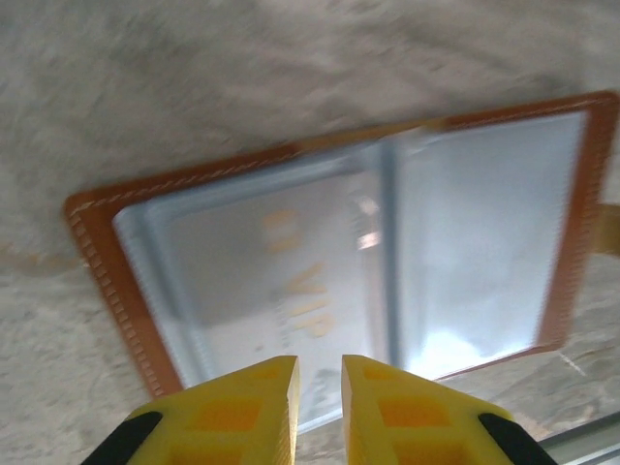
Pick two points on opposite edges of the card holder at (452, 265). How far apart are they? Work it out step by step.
Actual span ~ 17.0 cm
Edge pixels: (119, 328), (596, 216)
Span in pixels = sqrt((596 - 119)**2 + (328 - 216)**2) = 490 px
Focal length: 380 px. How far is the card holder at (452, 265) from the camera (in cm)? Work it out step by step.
Depth = focal length * actual span / span in pixels = 380 * 17.0 / 490 = 13.2 cm
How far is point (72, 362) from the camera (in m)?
0.110
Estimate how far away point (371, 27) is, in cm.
9.6
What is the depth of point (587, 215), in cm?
14.1
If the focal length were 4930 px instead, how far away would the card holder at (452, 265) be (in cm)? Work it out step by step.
Depth = focal length * actual span / span in pixels = 4930 * 17.0 / 490 = 171.0 cm
